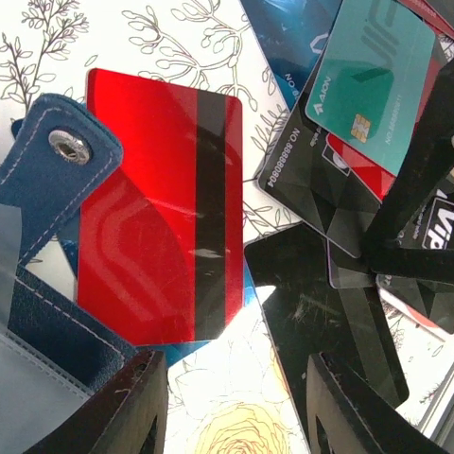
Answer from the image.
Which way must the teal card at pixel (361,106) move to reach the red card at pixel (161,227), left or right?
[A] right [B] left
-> B
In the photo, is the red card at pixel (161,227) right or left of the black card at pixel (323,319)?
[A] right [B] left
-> B
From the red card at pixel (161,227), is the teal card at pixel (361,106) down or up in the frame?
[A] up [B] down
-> A
